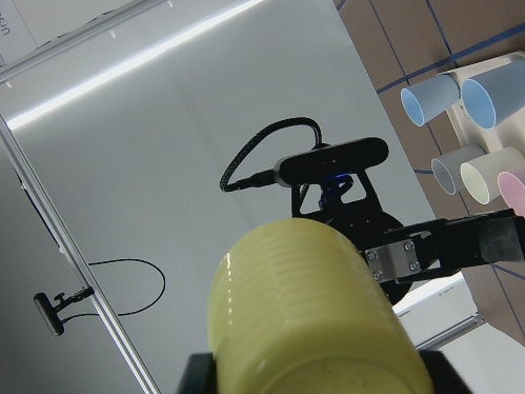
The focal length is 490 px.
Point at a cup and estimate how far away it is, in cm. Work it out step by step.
Pixel: (496, 93)
Edges: (492, 70), (511, 115)
Span in pixels = √((511 - 492)² + (115 - 70)²) = 49 px
Actual span ≈ 6.5 cm
Depth = focal length · actual span / span in pixels = 490 · 6.5 / 49 = 65.0 cm
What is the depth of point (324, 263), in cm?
15.3
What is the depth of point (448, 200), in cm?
121.5
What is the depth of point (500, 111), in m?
0.643
